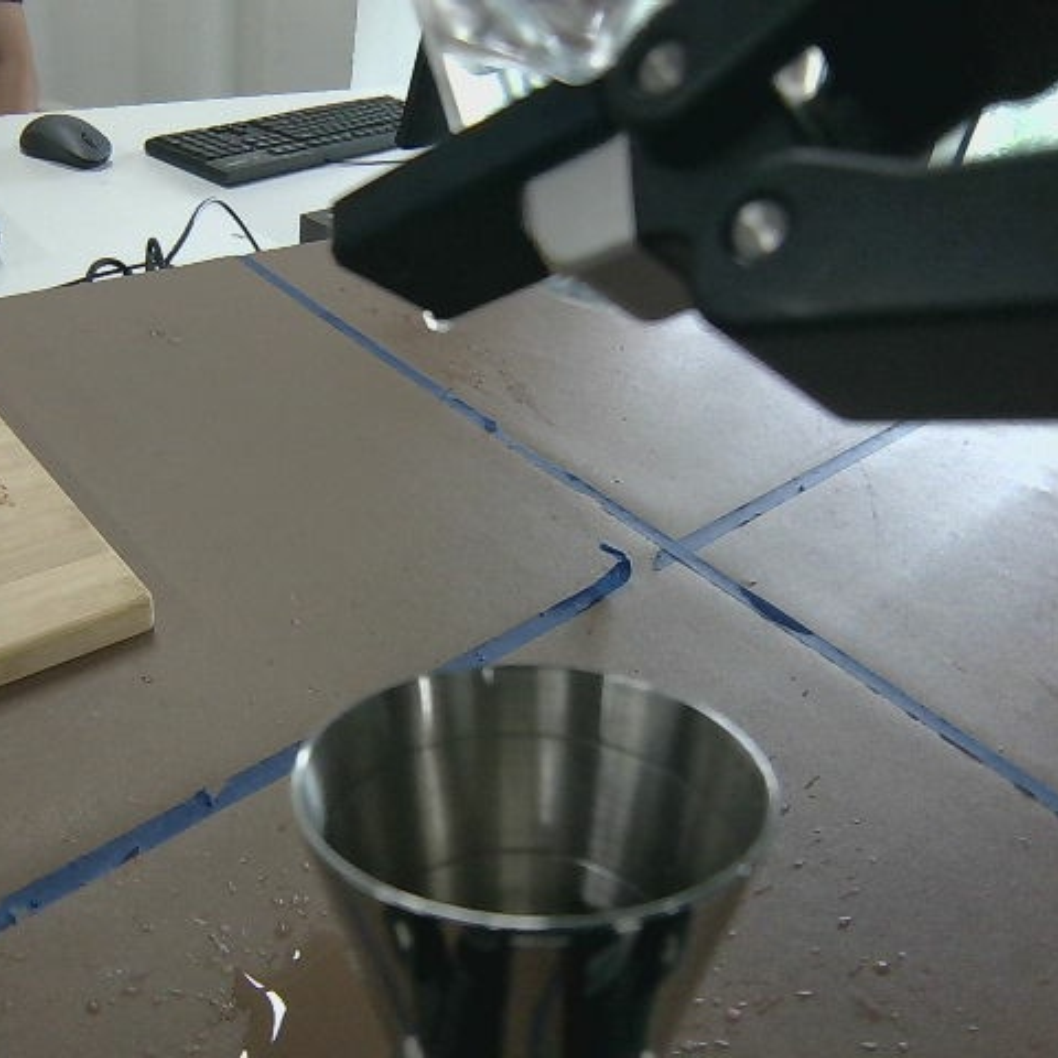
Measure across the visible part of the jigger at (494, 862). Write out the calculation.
Physical size ≈ 5.0 cm
Opposite edges: (320, 862), (757, 862)
Apparent size = 757 - 320 = 437 px
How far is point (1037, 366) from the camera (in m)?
0.078
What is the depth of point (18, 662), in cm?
37.8
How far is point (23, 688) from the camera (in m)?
0.380
